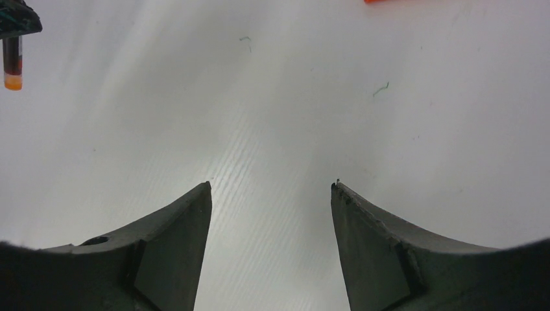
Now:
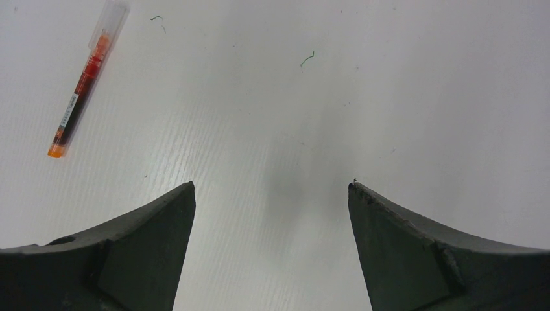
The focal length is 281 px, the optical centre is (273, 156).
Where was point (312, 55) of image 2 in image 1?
[386, 86]
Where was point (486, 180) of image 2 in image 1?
out of view
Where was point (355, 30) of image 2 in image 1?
[434, 67]
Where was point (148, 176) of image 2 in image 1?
[214, 178]
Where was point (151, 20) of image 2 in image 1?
[240, 40]
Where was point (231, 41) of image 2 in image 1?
[310, 66]
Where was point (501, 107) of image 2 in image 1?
out of view
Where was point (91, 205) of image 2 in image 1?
[161, 196]
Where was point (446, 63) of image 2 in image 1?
[532, 109]
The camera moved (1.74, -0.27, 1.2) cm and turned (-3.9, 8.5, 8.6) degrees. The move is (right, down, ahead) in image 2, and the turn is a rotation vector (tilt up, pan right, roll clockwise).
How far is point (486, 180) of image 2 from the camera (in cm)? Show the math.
Same point in image 1: out of view, so can't triangulate
Estimated depth ≈ 23.2 cm
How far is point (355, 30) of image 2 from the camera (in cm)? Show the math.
Same point in image 1: (434, 67)
Lens distortion: small
Corrected for the turn = (434, 67) rotated by (3.9, -8.5, -8.6) degrees = (371, 33)
Shift in x = 371 - 355 = 16 px
Pixels from centre = 371 - 273 = 98 px
Depth = (focal length · move right - pixels from centre · move ahead) / shift = (281 · 1.74 - 98 · 1.2) / 16 = (488.94 - 117.6) / 16 = 371.34 / 16 = 23.2 cm
